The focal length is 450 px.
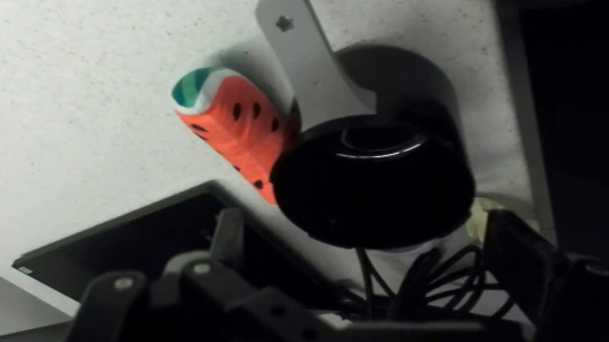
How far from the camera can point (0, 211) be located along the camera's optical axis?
486 mm

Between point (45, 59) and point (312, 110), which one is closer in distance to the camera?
point (312, 110)

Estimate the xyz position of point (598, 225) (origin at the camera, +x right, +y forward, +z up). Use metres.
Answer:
(0.236, 0.379, -0.044)

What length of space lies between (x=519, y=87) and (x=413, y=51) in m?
0.07

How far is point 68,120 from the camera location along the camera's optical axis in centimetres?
35.9

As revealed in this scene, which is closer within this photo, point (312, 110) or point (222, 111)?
point (312, 110)

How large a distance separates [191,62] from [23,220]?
33.9 cm

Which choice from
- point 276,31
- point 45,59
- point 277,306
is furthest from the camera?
point 45,59

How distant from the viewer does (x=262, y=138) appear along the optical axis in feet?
0.95

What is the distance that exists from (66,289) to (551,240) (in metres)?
0.57

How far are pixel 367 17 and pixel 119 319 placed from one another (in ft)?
0.73

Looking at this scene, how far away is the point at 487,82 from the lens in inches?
11.42

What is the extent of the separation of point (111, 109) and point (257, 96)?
0.14m

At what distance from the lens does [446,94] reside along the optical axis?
270 mm

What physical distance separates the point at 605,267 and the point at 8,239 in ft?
2.00

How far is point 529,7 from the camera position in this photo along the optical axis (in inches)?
9.52

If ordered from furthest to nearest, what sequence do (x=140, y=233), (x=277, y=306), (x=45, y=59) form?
1. (x=140, y=233)
2. (x=45, y=59)
3. (x=277, y=306)

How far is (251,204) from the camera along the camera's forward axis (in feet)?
1.36

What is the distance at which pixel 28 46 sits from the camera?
0.31 meters

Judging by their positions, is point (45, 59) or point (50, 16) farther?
point (45, 59)

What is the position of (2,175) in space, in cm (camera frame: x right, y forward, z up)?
(-30.4, 43.1, -0.4)

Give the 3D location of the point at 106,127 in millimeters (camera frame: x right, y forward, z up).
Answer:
(-164, 361, 36)

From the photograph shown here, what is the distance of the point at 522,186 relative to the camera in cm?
35.9
